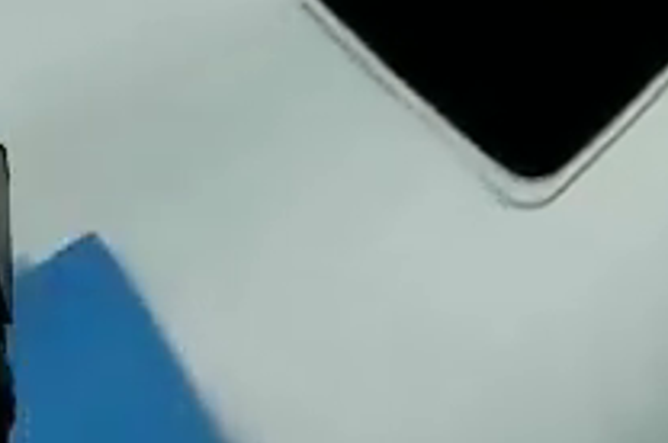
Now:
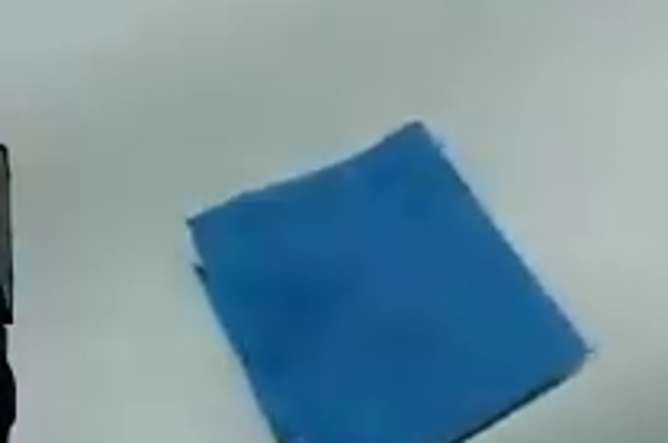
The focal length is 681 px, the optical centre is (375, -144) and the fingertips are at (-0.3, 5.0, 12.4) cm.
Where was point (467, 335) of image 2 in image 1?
[124, 427]
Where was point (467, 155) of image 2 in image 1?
[142, 268]
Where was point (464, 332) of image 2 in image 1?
[122, 424]
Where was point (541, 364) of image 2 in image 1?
out of view
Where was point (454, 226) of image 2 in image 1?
[123, 331]
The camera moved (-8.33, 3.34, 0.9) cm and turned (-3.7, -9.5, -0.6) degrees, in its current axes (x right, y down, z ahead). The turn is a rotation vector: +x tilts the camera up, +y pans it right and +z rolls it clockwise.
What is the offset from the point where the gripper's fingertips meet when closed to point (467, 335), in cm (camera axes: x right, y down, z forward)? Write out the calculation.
Match in image 1: (124, 427)
Lens distortion: too large to triangulate
Depth by eye: about 16.6 cm
Right of the camera: about 2.8 cm
Down from the camera: about 14.4 cm
Offset = (right, down, depth) - fingertips = (2.8, 14.4, 16.6) - (-0.3, 5.0, 12.4) = (3.1, 9.4, 4.2) cm
Between the fingers? no
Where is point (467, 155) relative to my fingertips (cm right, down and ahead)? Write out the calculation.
Match in image 1: (142, 268)
Lens distortion: too large to triangulate
Depth by eye: about 22.7 cm
Right of the camera: about 3.3 cm
Down from the camera: about 10.8 cm
Offset = (right, down, depth) - fingertips = (3.3, 10.8, 22.7) - (-0.3, 5.0, 12.4) = (3.6, 5.8, 10.3) cm
Between the fingers? no
